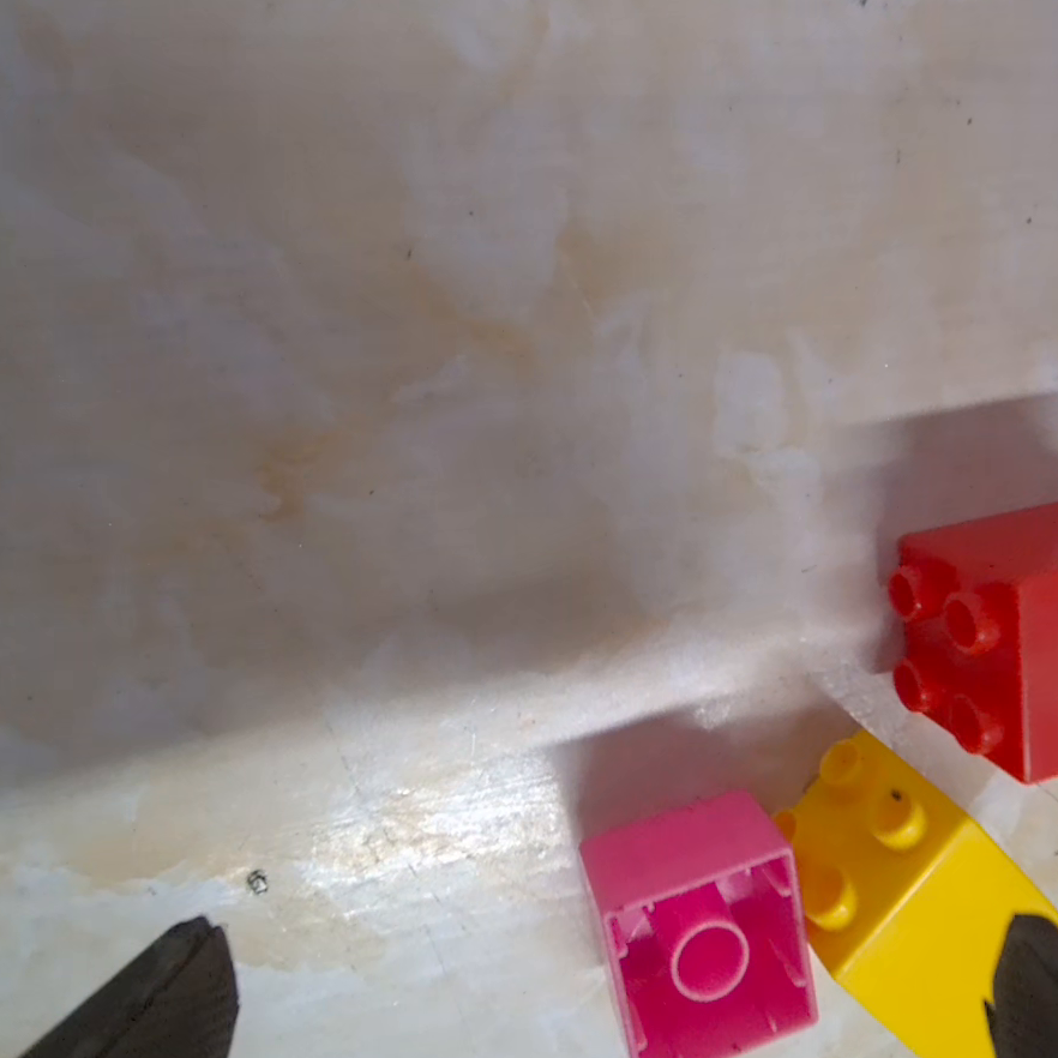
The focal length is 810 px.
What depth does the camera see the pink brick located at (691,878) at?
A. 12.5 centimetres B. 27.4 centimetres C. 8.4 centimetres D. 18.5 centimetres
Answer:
A
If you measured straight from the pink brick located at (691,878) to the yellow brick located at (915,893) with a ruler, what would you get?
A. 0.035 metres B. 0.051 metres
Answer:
A
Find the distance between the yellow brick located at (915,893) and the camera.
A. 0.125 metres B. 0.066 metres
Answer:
A
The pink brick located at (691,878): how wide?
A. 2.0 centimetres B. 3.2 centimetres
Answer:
B
